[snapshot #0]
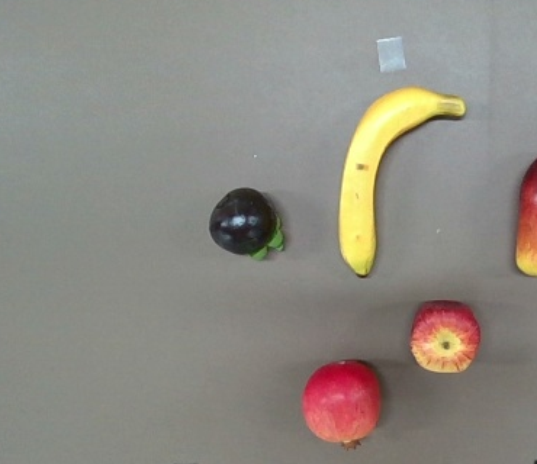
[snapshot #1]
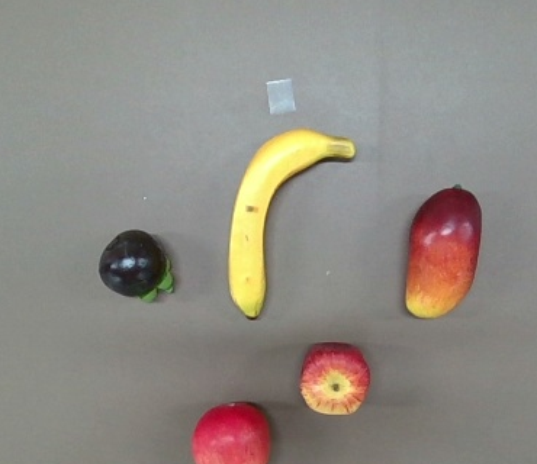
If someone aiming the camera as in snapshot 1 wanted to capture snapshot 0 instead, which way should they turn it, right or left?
left
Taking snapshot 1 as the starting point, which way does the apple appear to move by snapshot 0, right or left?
right
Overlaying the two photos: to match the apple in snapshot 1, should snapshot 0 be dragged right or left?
left
